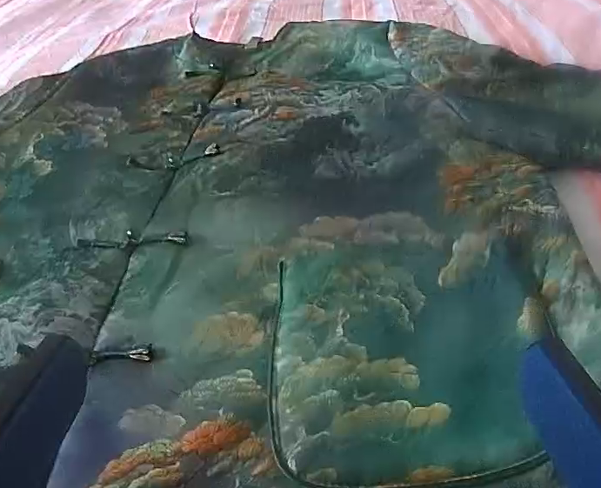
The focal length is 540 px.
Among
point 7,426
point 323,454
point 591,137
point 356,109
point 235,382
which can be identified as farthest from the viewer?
point 356,109

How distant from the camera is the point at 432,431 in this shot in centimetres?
21.5

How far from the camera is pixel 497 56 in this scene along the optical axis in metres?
0.472

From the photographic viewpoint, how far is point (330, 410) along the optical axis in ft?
0.744

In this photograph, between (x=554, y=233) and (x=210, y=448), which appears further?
(x=554, y=233)

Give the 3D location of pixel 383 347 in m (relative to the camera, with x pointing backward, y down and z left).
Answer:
(-0.248, 0.049, -0.039)

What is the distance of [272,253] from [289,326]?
0.182ft

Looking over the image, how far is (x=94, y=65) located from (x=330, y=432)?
0.507 m

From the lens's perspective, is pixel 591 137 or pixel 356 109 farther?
pixel 356 109

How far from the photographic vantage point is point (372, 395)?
0.232 m

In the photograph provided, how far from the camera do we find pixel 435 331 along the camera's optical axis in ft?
0.823

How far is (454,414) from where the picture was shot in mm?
219

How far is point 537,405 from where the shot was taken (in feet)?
0.327

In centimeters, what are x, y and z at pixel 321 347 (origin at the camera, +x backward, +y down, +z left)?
(-25.2, 4.9, -1.0)

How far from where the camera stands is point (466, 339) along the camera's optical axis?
0.244m

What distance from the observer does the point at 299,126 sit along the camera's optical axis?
413 millimetres

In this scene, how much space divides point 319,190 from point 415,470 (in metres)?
0.197

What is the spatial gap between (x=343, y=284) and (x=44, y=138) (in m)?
0.342

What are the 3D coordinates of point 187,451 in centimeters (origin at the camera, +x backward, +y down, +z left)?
(-22.1, 9.2, 4.9)

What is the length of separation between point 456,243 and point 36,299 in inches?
9.79

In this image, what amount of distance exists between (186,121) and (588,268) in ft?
1.168

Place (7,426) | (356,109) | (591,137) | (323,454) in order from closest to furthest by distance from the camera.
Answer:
(7,426)
(323,454)
(591,137)
(356,109)
